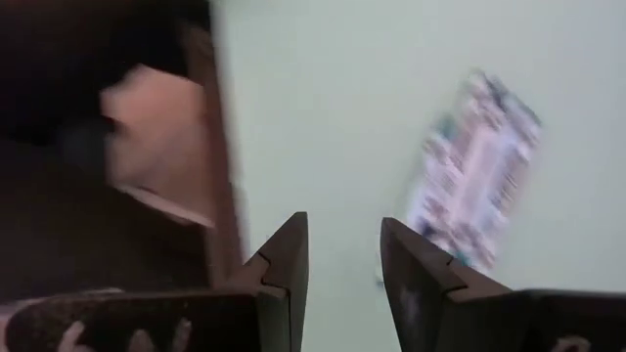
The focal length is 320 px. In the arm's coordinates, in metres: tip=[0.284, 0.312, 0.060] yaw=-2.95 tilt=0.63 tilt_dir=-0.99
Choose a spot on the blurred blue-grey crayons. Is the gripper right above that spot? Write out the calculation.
Blurred blue-grey crayons: at (473, 168)
Spot straight below the gripper: (364, 236)
Gap right in the picture: about 0.052 m
Gap up in the picture: about 0.031 m
Picture right, in the arm's axes = (cos(yaw), sin(yaw)) = (cos(-2.95), sin(-2.95)) = (-0.982, -0.190)
Picture up, in the arm's axes = (-sin(yaw), cos(yaw)) = (0.190, -0.982)
Move = gap right * picture right + gap up * picture up = 0.052 * (-0.982, -0.190) + 0.031 * (0.190, -0.982) = (-0.045, -0.040) m
Goal = tip + move = (0.284, 0.312) + (-0.045, -0.040) = (0.239, 0.272) m
Length of the move = sqrt((-0.045)^2 + (-0.040)^2) = 0.060 m
Lined up (within 0.02 m)? 0.060 >= 0.02, so no
